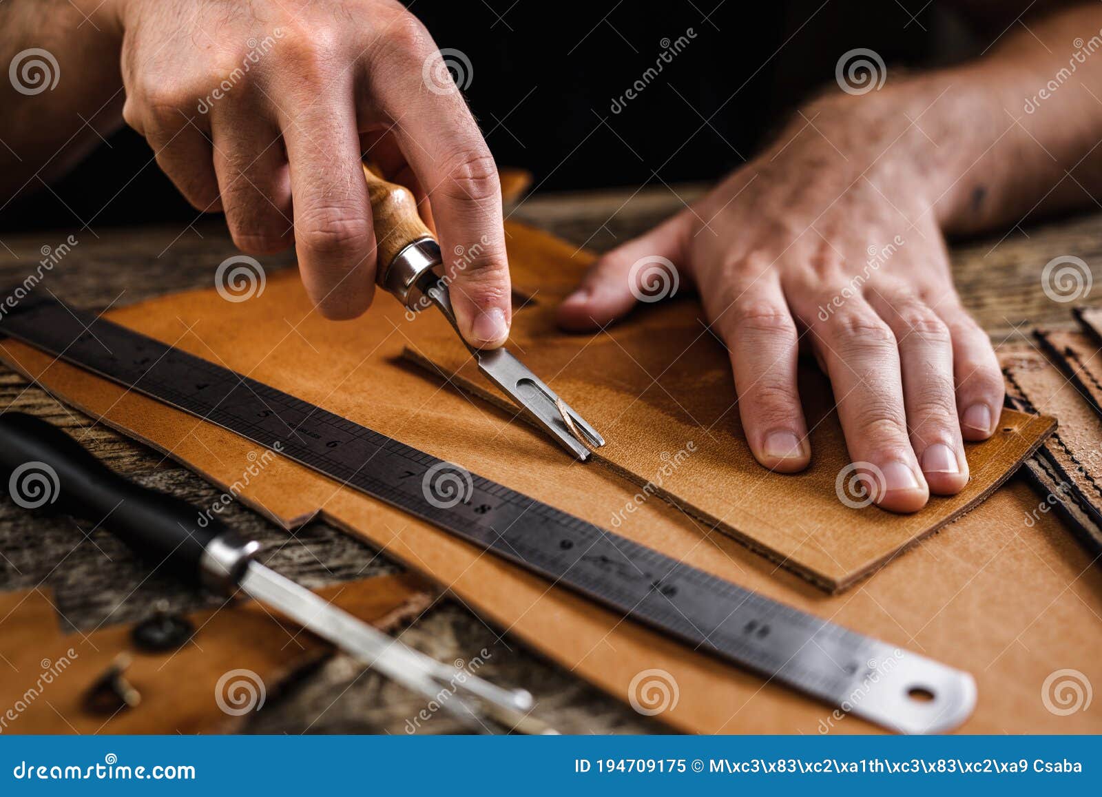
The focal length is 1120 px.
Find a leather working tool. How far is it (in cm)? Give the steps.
Pixel: (432, 289)
Edges: (364, 168), (587, 459)
Size in pixels = sqrt((587 - 364)^2 + (459 - 168)^2) = 367 px
Actual size ≈ 10.8 cm
Distance = focal length * actual size / size in pixels = 1120 * 10.8 / 367 = 33.0 cm
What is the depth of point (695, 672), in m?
0.252
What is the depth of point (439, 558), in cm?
27.8
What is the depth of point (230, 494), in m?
0.303
